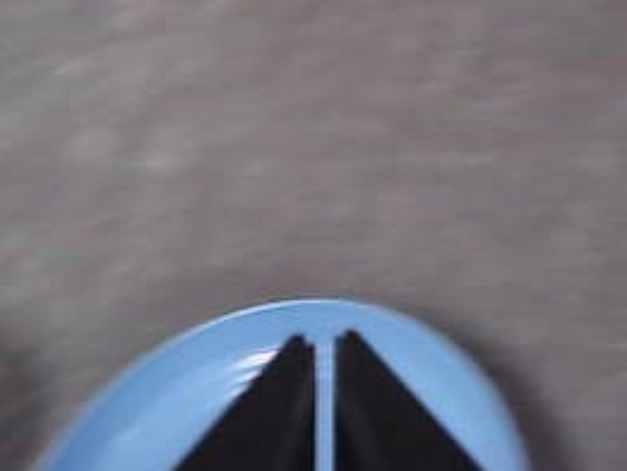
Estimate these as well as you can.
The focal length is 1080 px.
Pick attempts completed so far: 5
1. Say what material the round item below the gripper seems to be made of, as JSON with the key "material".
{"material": "plastic"}
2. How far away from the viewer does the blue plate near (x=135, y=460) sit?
439 mm
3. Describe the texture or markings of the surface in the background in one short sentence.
The surface is a mottled grey-brown with faint, blurry lighter streaks.
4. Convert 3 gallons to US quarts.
12 quarts
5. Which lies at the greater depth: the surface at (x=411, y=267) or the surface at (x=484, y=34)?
the surface at (x=484, y=34)
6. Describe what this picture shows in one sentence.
A black two-fingered gripper hovers over a shiny blue plate resting on a blurry grey-brown surface.
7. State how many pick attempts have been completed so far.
5 pick attempts
